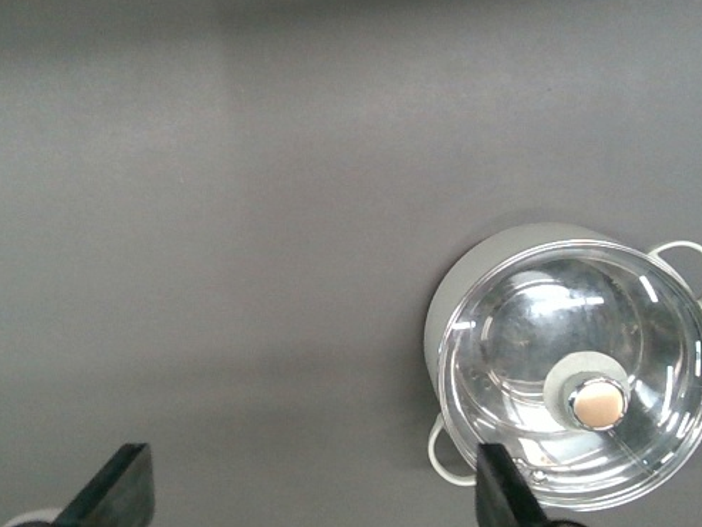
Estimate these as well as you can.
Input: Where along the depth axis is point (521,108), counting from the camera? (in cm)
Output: 58.4 cm.
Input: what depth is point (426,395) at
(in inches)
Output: 25.1 in.
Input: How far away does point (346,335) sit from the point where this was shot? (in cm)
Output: 63.1 cm.
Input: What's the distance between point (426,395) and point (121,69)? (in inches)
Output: 19.7 in.
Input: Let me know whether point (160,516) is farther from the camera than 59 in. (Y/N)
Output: N.
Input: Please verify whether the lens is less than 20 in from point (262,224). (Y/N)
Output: N.
